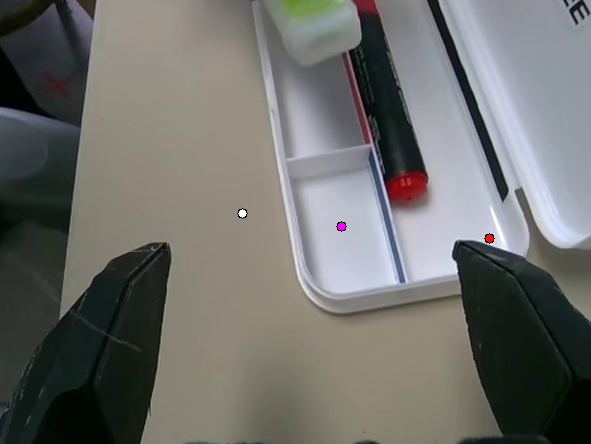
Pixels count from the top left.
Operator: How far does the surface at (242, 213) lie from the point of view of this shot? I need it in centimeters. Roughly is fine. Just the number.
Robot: 21
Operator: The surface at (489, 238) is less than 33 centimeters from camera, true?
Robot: yes
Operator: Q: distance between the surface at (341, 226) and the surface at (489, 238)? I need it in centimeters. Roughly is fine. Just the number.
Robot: 6
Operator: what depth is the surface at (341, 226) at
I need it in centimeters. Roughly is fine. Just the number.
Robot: 20
